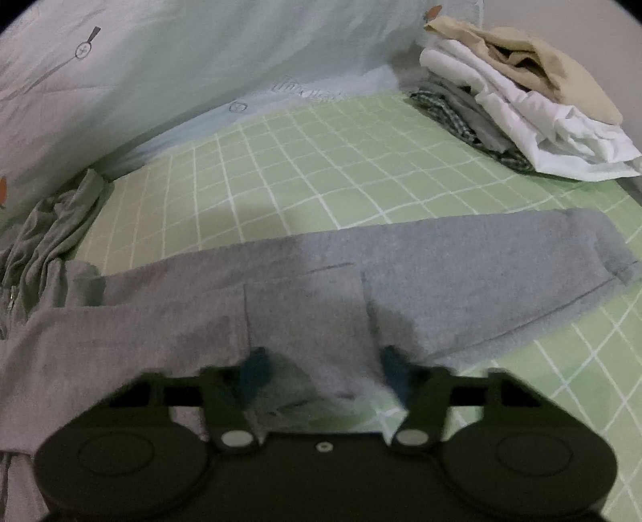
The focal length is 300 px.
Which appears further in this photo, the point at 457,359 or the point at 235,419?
the point at 457,359

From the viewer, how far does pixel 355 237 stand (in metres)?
0.226

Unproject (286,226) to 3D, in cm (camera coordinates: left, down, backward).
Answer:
(3.3, -4.5, -24.2)

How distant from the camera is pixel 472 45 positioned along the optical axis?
27.0cm

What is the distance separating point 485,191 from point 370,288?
16.6 cm

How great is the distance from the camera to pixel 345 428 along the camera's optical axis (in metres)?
0.141

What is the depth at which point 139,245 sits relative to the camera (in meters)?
0.254

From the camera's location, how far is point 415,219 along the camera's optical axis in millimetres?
234

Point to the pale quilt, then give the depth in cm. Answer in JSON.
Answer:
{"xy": [200, 60], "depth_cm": 30.8}

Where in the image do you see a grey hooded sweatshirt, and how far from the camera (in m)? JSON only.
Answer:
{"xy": [304, 289], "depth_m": 0.195}

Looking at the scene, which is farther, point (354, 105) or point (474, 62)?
point (354, 105)

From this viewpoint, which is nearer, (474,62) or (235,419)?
(235,419)

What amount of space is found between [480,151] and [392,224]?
0.193m

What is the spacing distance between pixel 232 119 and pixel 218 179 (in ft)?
0.584

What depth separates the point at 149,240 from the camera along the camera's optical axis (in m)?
0.256

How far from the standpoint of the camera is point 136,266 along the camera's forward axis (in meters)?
0.235

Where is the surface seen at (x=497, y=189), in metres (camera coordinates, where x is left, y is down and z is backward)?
(-0.170, -0.092, -0.255)

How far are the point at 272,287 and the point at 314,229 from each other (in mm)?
64

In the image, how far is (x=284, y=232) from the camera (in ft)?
0.779

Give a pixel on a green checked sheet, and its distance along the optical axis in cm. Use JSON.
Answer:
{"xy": [304, 160], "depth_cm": 31.2}
